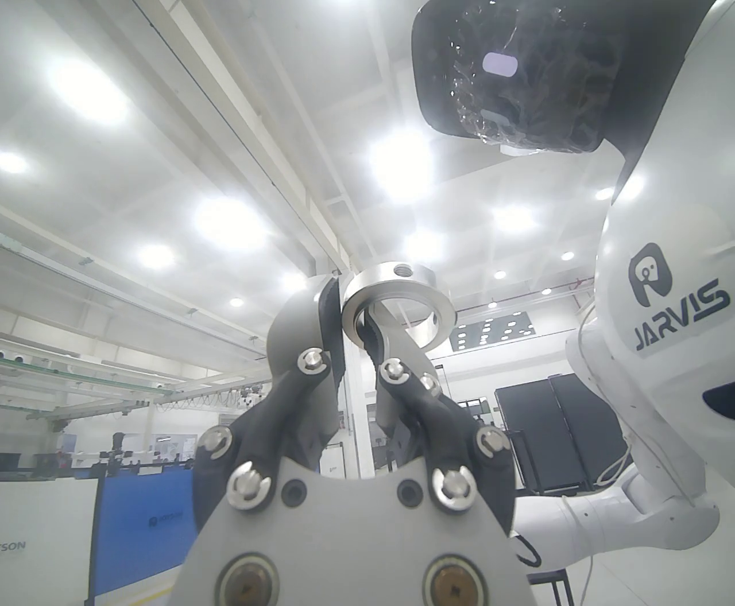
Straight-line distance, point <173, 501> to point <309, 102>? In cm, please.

It comes to 503.6 centimetres.

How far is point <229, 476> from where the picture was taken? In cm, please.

Maybe 6.5 centimetres.

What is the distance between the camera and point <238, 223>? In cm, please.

About 437.5 centimetres.

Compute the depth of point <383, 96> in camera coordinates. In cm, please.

Roughly 347.7 centimetres from the viewpoint.

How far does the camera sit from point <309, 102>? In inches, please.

138.1 inches or so.

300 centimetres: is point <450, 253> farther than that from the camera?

Yes.

